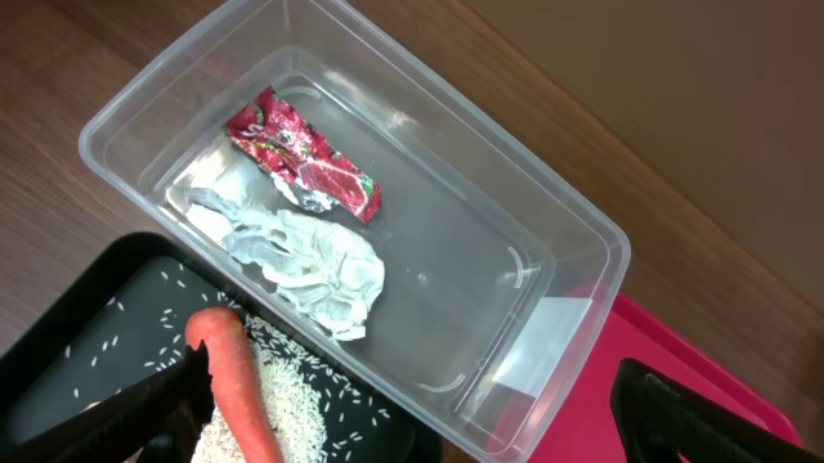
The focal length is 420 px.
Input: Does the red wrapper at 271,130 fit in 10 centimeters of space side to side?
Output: yep
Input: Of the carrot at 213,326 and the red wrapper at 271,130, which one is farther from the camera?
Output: Probably the red wrapper.
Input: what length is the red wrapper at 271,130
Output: 13.6 centimeters, roughly.
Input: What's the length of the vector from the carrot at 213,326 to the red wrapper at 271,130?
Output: 16.2 centimeters
